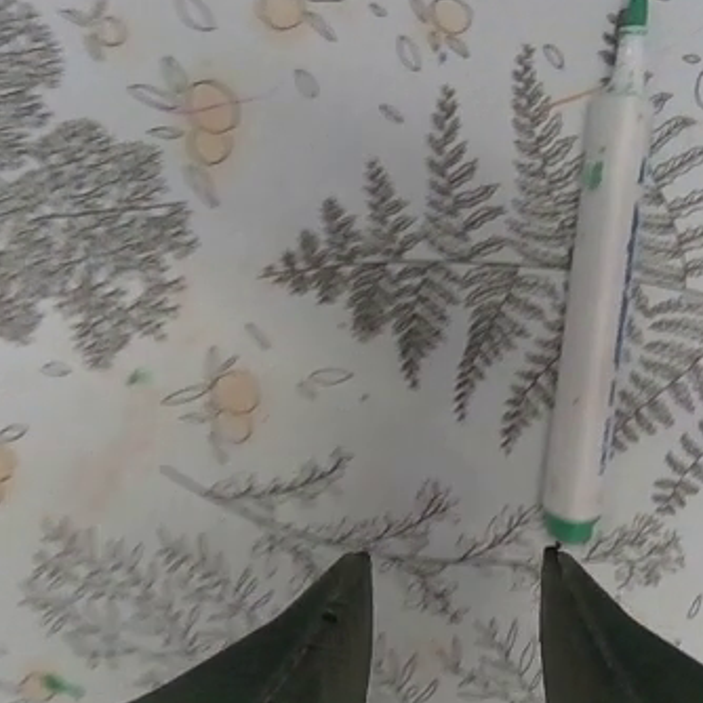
**Which side should I shove the green cap seen at (573, 531) from, left or right, so it slides out of the frame across the closer side edge?**
left

**Sorting detections by x ascending, would the green cap seen at (573, 531) come before or after an object sitting exactly at the image centre?**
after

